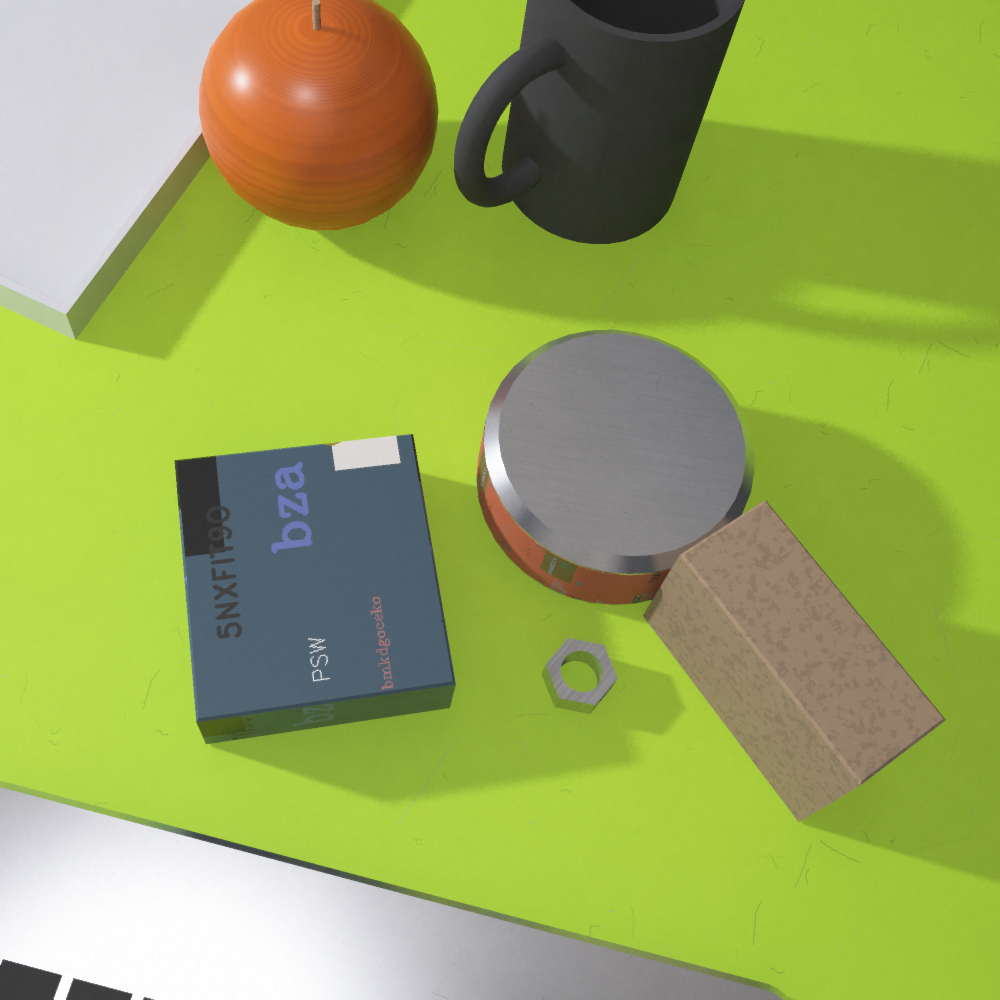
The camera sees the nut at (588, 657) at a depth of 38.5 cm.
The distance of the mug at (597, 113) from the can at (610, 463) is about 11.3 cm.
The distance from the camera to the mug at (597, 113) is 39.9 cm.
